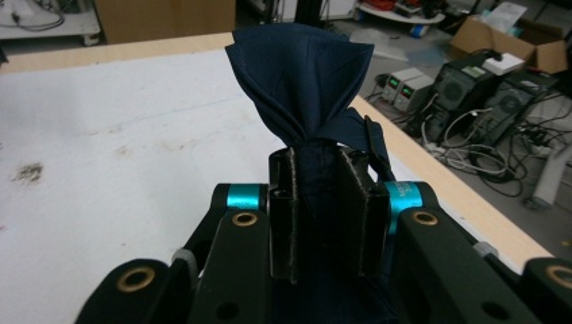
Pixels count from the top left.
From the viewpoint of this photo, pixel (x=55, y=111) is 12 in away.
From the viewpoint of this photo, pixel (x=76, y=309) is 7 in away.
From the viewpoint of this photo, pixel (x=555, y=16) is 85 in away.
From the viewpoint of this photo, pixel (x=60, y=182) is 10 in away.
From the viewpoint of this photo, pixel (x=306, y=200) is 4 in away.
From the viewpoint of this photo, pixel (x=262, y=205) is 3 in away.
